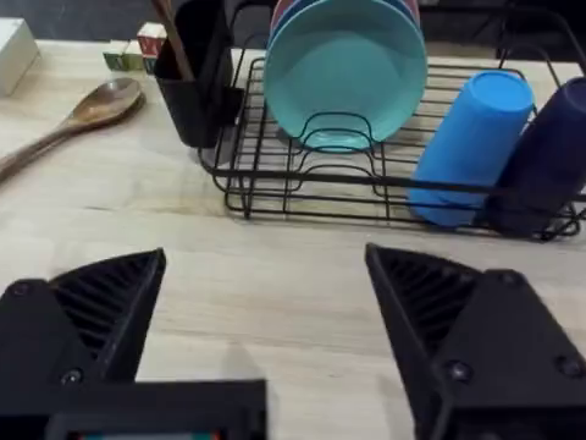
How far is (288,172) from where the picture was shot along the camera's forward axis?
40.2cm

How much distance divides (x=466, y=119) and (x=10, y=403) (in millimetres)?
371

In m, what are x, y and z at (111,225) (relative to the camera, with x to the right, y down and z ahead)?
(-0.201, 0.006, 0.481)

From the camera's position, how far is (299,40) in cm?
48.3

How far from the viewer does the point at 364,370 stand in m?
0.404

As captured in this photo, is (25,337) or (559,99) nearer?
(25,337)

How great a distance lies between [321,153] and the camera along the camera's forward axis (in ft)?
1.814

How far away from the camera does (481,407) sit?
0.362ft

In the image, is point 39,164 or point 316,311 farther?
point 39,164

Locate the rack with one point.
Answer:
(353, 183)

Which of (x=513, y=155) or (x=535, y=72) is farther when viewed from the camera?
(x=535, y=72)

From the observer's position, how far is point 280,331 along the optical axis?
421mm

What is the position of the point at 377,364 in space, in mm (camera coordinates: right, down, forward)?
(75, 130, 409)

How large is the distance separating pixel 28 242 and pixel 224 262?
216 mm

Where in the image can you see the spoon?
(47, 138)

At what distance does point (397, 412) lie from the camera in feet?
1.269

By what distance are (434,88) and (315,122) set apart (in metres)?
0.203

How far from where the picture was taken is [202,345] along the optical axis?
410 mm

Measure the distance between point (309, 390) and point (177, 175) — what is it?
28.6cm
